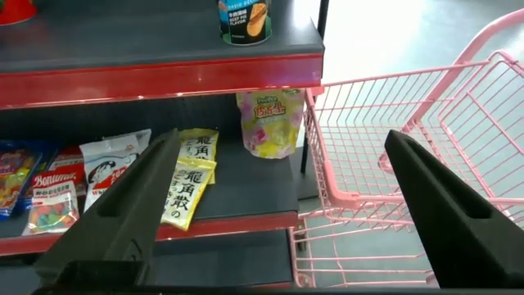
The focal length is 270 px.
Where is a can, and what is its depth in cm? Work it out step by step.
Location: (244, 15)
Opposite edges: (220, 22), (270, 22)
Apparent size = 270 − 220 = 50 px
Real size ≈ 5.9 cm
Depth = focal length × real size ÷ apparent size = 270 × 5.9 ÷ 50 = 31.9 cm
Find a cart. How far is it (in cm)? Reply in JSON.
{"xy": [472, 138], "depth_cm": 145.7}
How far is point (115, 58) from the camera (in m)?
0.314
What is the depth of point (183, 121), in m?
0.783
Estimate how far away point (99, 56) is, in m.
0.318
